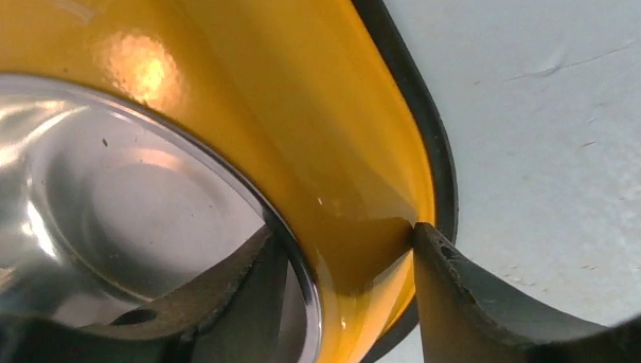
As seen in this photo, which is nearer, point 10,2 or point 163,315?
point 163,315

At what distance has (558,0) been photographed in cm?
11.5

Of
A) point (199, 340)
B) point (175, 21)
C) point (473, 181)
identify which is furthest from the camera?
point (473, 181)

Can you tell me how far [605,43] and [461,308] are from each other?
88 millimetres

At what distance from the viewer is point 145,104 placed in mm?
105

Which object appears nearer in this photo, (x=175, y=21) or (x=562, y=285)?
(x=175, y=21)

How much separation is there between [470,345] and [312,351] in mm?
73

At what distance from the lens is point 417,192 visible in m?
0.138

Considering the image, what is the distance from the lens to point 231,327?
0.081 metres

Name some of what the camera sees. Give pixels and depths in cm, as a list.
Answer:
- yellow outer wall (256, 60): 10.2 cm
- steel bowl (43, 197): 16.5 cm

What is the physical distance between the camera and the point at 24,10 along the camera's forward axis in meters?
0.100

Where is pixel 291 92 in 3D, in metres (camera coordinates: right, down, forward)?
(-0.006, -0.021, 0.107)

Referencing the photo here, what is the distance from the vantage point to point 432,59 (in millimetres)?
129

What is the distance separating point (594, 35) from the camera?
0.384ft

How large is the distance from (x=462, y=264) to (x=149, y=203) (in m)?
0.116

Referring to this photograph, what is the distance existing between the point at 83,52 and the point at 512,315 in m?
0.101

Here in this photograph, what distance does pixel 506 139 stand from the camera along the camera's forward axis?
0.137 meters

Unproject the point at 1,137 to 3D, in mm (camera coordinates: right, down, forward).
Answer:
(-96, -14, 146)
